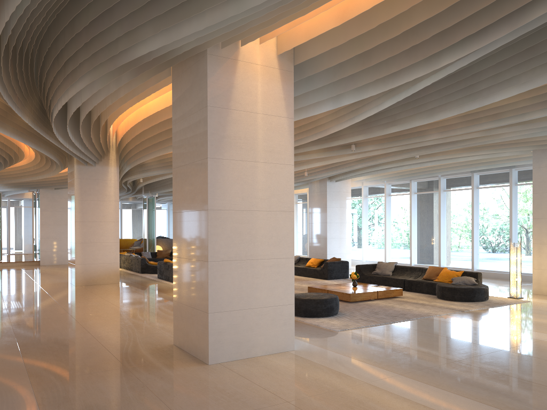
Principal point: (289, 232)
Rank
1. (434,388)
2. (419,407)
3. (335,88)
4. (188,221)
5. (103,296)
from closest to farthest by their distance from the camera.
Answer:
(419,407) → (434,388) → (188,221) → (335,88) → (103,296)

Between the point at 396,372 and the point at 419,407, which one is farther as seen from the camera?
the point at 396,372

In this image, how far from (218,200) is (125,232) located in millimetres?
27436

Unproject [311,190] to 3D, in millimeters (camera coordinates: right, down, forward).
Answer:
(902, -1741, 19621)

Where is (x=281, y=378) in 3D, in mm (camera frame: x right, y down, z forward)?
(-89, 1603, 5203)

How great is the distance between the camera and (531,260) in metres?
14.6

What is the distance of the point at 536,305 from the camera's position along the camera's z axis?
10091 millimetres

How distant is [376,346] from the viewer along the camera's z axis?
21.6 ft

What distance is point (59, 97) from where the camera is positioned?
698 cm

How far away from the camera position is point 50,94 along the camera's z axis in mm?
7348

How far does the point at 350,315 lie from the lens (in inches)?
348

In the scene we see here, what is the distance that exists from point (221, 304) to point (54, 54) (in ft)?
12.5

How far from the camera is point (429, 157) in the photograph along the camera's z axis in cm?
1303

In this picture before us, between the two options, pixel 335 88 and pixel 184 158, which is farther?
pixel 335 88

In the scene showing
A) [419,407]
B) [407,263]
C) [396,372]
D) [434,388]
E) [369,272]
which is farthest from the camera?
[407,263]

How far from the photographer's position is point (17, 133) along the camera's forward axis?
9.71 m

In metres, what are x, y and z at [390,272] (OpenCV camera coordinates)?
(2.83, 1.14, 13.38)

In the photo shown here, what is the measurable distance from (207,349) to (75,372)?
1502 mm

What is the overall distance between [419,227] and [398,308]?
30.4 feet

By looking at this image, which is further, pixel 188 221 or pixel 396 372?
pixel 188 221

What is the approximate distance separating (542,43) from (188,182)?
4.69 meters

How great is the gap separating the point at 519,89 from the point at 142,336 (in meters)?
6.53

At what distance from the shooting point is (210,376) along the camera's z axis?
5.27 m
